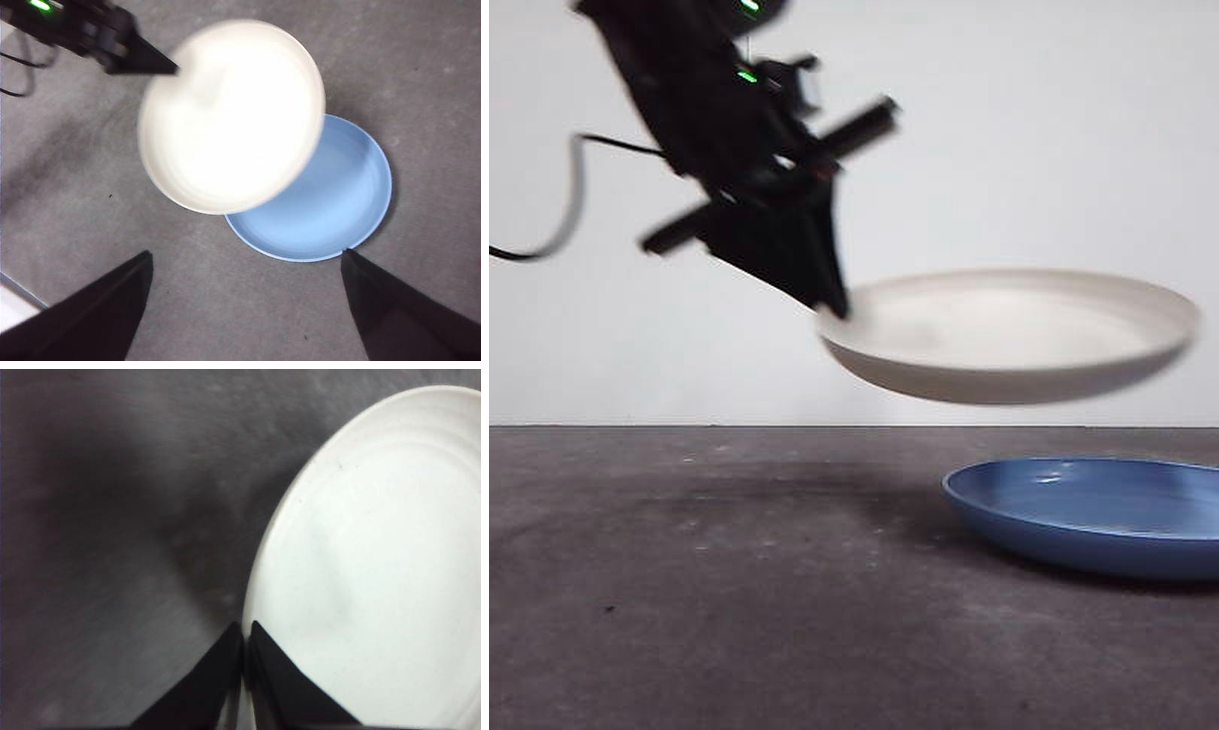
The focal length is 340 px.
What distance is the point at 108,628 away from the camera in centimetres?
22.1

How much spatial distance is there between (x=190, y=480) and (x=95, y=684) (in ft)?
0.504

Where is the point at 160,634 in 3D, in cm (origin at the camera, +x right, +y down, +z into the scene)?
(-5.8, 5.7, 23.1)

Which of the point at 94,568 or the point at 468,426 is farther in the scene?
the point at 94,568

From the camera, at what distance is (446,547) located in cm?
16.5

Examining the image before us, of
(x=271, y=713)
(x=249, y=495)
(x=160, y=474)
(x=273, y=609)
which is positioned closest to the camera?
(x=271, y=713)

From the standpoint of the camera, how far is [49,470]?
0.231 metres

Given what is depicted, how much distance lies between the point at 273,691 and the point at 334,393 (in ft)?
1.049

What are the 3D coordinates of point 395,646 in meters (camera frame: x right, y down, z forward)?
(0.068, 0.043, 0.155)

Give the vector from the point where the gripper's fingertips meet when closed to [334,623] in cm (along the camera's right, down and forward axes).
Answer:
(3.6, 0.1, 2.0)

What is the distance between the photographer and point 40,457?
23.1cm

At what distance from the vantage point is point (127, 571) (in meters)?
0.233

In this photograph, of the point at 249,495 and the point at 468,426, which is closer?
the point at 468,426

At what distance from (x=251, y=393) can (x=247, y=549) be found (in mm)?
139

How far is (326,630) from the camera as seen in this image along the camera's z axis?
14.2cm

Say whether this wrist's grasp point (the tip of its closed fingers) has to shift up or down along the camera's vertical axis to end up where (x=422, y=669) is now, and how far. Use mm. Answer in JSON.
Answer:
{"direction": "down", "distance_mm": 27}

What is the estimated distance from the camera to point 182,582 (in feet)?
0.801

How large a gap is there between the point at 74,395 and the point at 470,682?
30.8 cm

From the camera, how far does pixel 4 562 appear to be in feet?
0.692

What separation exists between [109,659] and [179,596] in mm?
58

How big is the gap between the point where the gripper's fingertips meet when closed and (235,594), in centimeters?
13.3

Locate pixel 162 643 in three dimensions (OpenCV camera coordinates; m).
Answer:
(-0.057, 0.063, 0.230)

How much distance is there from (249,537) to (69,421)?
0.153 m

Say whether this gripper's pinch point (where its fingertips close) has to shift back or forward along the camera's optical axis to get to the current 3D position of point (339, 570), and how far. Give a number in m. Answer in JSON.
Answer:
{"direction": "forward", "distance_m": 0.020}

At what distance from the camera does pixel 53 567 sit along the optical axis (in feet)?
0.718

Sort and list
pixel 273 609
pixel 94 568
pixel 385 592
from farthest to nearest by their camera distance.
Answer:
pixel 94 568 > pixel 385 592 > pixel 273 609

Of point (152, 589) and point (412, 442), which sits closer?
point (412, 442)
